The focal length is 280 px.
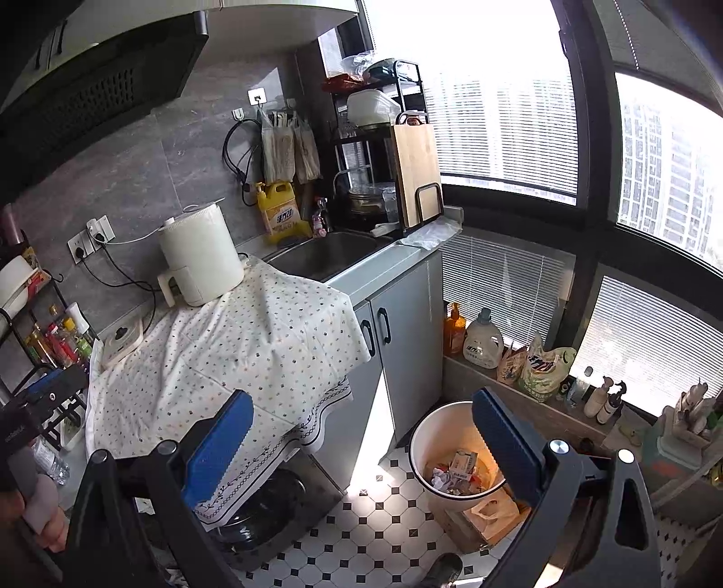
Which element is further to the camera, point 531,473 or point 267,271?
point 267,271

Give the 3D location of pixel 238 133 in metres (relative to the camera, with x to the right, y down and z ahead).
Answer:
(-0.444, -0.638, 0.786)

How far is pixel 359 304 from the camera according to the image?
2.222 feet

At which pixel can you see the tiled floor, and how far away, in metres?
[362, 533], 0.882 metres

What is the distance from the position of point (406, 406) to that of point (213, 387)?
0.784 m

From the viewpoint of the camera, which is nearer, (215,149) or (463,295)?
(215,149)

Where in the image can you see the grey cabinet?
[407, 325]

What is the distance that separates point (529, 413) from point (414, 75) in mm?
1269

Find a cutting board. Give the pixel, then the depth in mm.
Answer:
(415, 168), 702 mm

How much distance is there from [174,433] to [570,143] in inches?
45.62

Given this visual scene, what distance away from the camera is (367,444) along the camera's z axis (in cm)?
95.3

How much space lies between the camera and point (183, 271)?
64.2 cm

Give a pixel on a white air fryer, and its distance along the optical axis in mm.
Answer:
[201, 253], 645 mm

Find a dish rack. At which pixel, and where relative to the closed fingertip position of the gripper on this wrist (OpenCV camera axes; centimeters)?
(384,149), offset (9.1, -67.2, 84.3)

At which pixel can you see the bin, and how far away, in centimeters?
(425,434), 58.4 centimeters

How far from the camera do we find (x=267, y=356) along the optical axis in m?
0.509

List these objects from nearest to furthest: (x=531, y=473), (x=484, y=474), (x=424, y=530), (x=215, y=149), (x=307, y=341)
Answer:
(x=531, y=473), (x=307, y=341), (x=484, y=474), (x=215, y=149), (x=424, y=530)

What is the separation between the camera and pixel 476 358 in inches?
40.66

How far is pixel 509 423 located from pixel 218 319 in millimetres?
695

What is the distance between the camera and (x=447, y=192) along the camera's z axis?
86.7cm

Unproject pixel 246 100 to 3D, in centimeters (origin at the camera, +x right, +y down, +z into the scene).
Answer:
(-42.2, -77.5, 74.4)

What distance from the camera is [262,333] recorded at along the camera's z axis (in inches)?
21.67

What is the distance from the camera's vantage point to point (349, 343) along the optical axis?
0.639 meters
